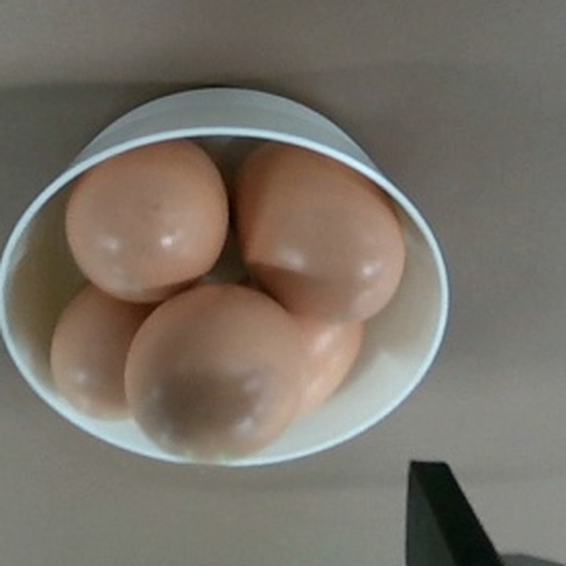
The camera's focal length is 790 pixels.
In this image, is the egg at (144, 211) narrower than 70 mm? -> Yep.
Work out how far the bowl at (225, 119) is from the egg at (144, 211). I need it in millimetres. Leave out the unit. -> 30
